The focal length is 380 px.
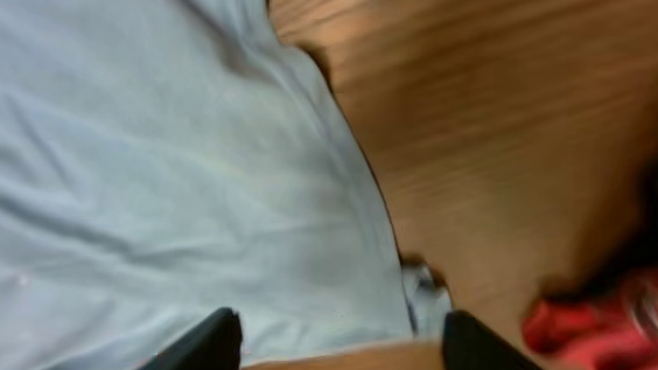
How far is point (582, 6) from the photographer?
0.456 feet

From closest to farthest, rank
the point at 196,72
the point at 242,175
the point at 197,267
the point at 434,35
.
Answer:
the point at 434,35 < the point at 196,72 < the point at 242,175 < the point at 197,267

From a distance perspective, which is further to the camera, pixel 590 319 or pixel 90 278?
pixel 90 278

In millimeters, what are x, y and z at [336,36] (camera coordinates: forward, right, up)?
(158, 3, 62)

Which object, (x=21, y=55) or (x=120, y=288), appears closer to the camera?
(x=21, y=55)

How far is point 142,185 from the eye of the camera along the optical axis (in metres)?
0.207

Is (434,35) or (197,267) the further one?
(197,267)

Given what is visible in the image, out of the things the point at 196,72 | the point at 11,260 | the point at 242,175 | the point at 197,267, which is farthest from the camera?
the point at 11,260

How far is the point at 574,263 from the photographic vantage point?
189 millimetres

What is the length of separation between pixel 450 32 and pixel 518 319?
163 mm

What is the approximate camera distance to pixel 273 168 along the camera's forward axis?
19.1 cm

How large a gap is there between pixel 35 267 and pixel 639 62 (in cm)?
34.7

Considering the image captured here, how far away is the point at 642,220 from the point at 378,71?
144 millimetres

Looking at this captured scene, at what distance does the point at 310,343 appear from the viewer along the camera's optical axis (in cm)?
24.6

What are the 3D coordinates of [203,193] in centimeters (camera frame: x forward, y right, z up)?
(20.4, -6.7, -0.4)

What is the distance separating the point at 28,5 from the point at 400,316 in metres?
0.242

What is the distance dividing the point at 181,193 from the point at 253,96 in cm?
7.1

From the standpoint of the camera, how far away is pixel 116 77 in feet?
0.593

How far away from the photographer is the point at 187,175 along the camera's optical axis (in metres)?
0.200

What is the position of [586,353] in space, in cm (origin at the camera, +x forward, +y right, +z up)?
(18.9, 13.3, -8.7)

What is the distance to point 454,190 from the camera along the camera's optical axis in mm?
181

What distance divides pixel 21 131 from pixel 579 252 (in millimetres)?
296

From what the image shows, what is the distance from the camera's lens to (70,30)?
174 millimetres
